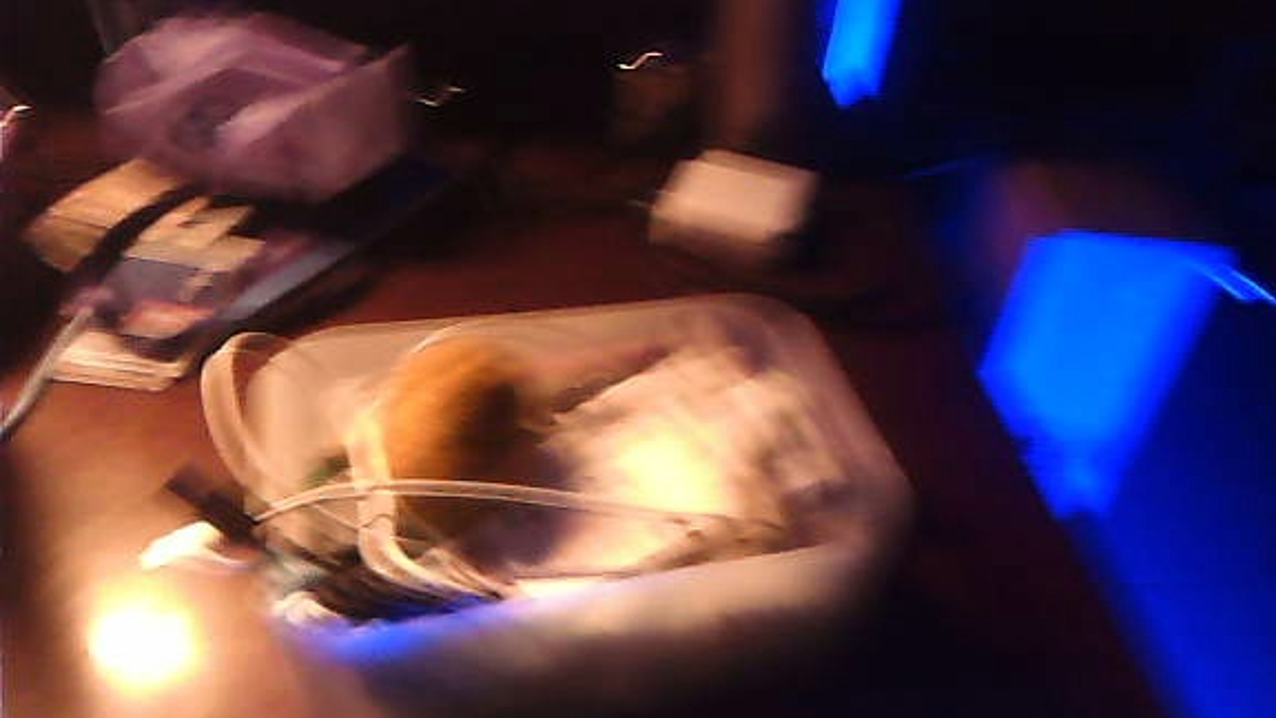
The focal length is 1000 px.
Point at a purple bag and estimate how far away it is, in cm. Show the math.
Position in the image: (262, 105)
Opposite edges: (235, 188), (273, 15)
Size in the image = √((273 − 235)² + (188 − 15)²) = 177 px
Physical size ≈ 10.6 cm
Depth = focal length × physical size ÷ size in the image = 1000 × 10.6 ÷ 177 = 59.9 cm
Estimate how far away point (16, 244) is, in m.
0.532
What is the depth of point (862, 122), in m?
0.815
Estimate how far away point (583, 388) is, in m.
0.424
